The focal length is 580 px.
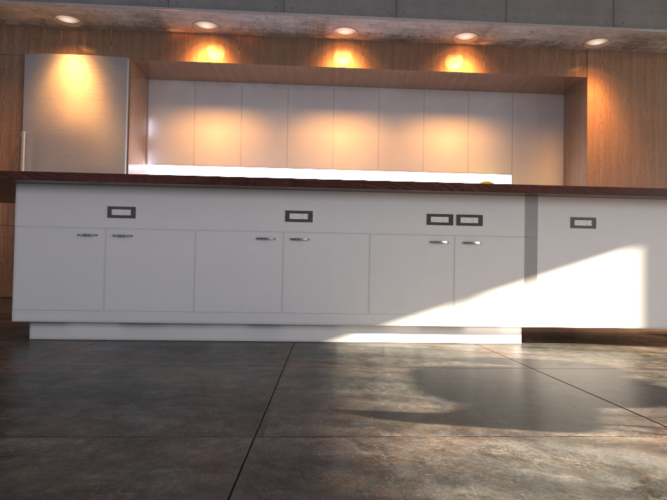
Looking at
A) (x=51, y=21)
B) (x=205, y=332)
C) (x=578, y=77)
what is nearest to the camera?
(x=205, y=332)

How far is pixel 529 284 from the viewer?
353 cm

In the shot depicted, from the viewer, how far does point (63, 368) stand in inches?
92.9

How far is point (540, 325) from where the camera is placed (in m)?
3.53

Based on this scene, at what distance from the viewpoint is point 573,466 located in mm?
1223

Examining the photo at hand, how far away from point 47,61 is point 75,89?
1.22 ft

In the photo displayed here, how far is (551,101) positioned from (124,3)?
4.37 m

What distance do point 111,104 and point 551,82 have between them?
14.3 feet

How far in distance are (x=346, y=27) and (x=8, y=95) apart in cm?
324

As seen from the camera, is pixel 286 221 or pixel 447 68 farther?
pixel 447 68

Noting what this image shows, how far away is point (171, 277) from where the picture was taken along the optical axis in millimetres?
3394

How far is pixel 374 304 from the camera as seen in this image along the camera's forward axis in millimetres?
3465

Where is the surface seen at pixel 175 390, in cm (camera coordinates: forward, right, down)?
(196, -62, 43)

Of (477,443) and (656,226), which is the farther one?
(656,226)

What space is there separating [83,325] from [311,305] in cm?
135

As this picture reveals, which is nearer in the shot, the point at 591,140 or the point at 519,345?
the point at 519,345

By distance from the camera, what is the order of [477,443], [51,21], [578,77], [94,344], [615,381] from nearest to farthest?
1. [477,443]
2. [615,381]
3. [94,344]
4. [51,21]
5. [578,77]

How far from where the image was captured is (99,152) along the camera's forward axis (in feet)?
17.7

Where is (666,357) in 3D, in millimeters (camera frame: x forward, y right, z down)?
(3019, 1612, 498)

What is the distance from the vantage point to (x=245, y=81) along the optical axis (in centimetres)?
606

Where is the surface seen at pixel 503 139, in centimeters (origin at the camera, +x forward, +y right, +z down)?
(626, 157, -134)

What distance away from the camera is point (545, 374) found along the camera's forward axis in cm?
243

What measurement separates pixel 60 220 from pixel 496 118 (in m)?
4.54
